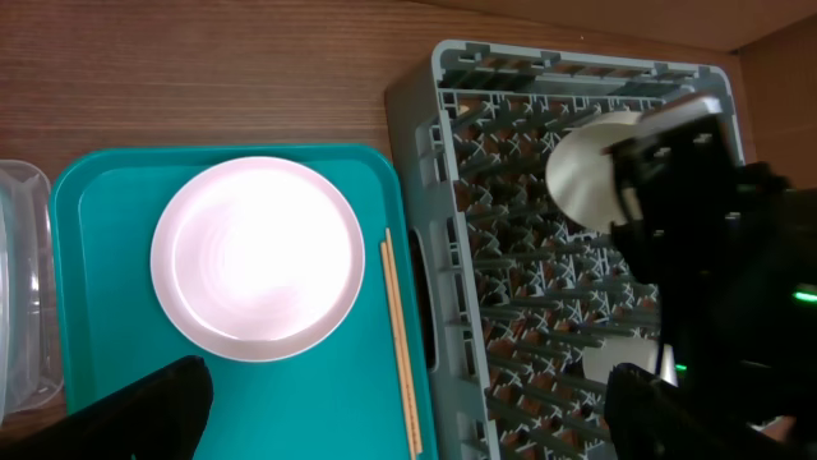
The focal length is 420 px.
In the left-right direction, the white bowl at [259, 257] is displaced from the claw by 0.142 meters to the left.
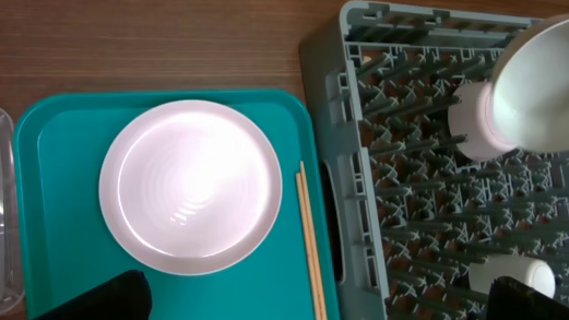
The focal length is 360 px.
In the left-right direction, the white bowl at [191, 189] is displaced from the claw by 0.141 meters to the left.
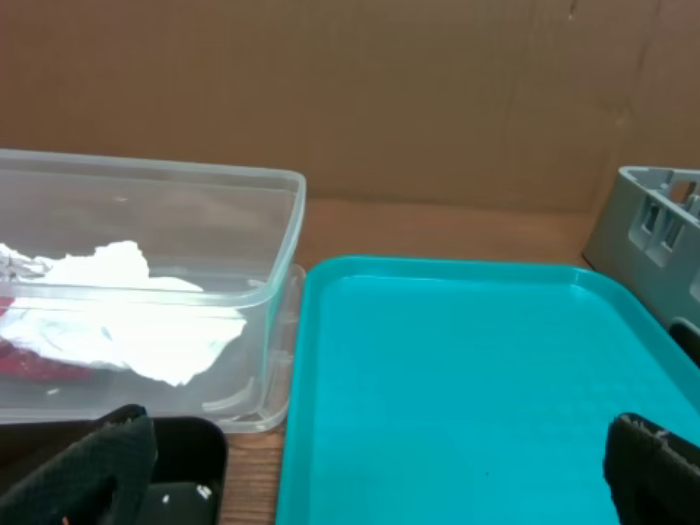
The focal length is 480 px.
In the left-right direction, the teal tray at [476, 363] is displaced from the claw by 0.071 meters to the right.
